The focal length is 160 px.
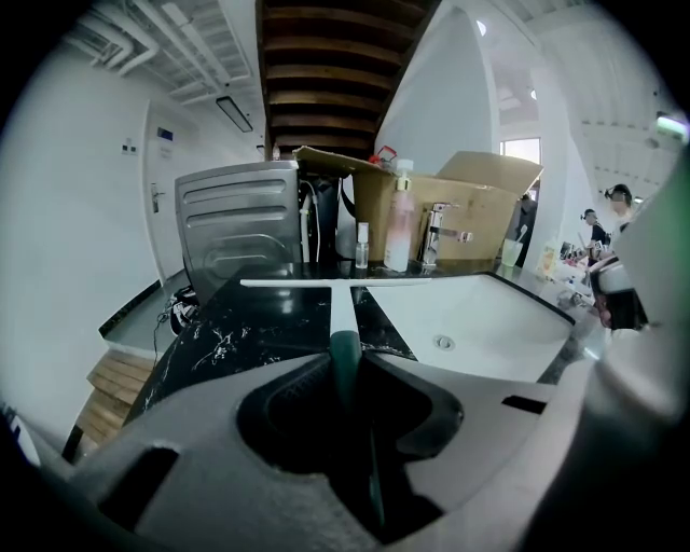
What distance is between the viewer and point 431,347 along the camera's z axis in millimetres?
183

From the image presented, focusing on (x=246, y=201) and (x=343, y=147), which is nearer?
(x=246, y=201)

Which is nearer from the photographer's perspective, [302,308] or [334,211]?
[302,308]

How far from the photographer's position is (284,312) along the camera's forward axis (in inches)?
8.73

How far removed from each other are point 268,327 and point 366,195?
54.3 cm

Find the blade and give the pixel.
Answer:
(345, 284)

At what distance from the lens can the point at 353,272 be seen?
0.37m

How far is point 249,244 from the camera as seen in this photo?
0.56 meters

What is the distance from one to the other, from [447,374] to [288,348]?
15.2cm

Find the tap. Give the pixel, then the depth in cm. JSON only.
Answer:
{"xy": [431, 238], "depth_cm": 39.2}

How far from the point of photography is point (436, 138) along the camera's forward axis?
3.062 ft

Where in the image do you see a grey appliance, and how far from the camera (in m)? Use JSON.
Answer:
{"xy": [238, 238], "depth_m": 0.537}

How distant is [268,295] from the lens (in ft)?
0.84

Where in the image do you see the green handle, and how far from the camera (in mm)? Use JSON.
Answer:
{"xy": [343, 361], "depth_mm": 97}

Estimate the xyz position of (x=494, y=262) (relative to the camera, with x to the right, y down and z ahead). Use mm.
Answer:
(599, -50, 520)

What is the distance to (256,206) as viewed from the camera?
0.51 metres

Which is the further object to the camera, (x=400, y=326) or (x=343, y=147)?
(x=343, y=147)

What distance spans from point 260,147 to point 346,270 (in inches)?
186.60

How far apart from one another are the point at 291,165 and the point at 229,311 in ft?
1.69

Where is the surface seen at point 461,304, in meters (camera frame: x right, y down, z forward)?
(0.227, 0.058, 0.275)

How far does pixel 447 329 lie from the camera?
0.705 ft
